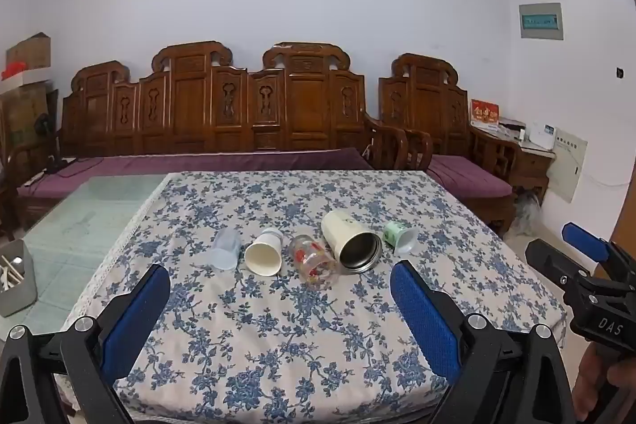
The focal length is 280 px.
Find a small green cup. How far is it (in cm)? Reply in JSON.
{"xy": [400, 237], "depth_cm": 56.6}
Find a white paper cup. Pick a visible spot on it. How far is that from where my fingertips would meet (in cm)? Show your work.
Where the fingertips would meet: at (281, 260), depth ≈ 13.1 cm
White paper cup: at (262, 254), depth ≈ 51.0 cm
Forward = object depth − fingertip depth = 51.0 − 13.1 = 37.9 cm
Right of the fingertips ≈ -3.5 cm
Down from the fingertips ≈ 8.9 cm
Straight-line distance = √(forward² + right² + down²) = √(37.9² + (-3.5)² + 8.9²) = 39.1 cm
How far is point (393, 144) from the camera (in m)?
1.147
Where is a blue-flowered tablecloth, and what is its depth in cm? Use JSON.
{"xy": [281, 338], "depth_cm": 37.7}
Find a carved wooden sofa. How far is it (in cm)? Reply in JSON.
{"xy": [209, 116], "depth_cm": 159.7}
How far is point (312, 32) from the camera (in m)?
1.496
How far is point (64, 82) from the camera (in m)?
1.527
